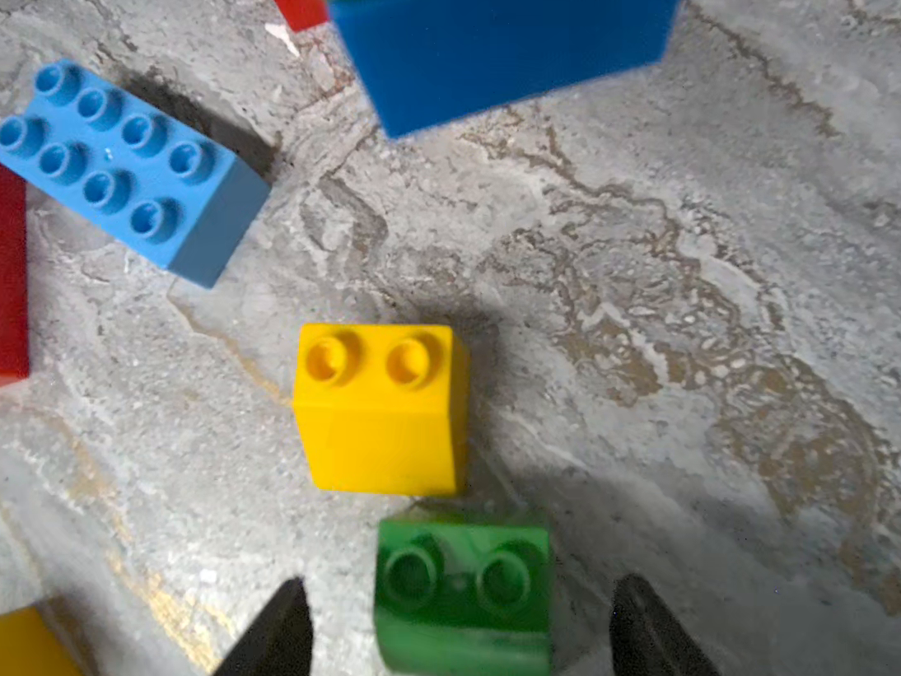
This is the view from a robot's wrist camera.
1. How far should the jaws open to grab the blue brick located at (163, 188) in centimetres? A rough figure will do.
A gripper closing on the blue brick located at (163, 188) needs an opening of about 3 cm.
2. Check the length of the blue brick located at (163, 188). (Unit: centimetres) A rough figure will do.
The physical length of the blue brick located at (163, 188) comes to roughly 7 cm.
